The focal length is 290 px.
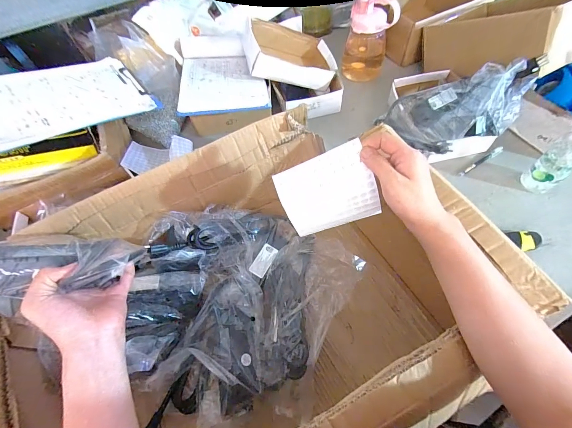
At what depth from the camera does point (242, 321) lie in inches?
17.10

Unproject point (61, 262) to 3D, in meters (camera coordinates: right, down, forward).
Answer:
(-0.268, 0.058, 0.340)

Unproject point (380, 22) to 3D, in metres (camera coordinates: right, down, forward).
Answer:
(0.242, -0.491, 0.732)

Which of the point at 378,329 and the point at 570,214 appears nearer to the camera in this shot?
the point at 378,329

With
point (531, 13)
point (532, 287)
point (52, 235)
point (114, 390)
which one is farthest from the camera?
point (531, 13)

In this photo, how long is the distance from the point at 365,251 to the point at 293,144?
0.26 meters

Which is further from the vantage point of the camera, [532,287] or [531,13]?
[531,13]

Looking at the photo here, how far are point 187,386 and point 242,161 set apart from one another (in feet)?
1.29

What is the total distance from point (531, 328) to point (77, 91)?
86.9 cm

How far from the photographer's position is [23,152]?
57.2 centimetres

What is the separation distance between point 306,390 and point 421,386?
188 millimetres

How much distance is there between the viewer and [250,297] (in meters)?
0.45

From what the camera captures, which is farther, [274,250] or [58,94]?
[58,94]

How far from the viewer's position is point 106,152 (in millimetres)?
619

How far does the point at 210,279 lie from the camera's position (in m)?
0.51

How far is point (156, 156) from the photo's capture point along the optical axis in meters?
0.74

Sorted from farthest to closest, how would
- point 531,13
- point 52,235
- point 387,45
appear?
point 387,45 > point 531,13 > point 52,235

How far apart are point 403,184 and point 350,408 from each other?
9.82 inches

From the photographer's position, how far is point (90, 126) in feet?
1.95

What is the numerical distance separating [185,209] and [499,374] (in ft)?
1.68

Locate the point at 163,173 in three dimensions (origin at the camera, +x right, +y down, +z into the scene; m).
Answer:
(-0.210, -0.070, 0.490)

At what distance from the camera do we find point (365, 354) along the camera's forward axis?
0.47m

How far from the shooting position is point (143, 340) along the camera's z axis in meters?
0.42
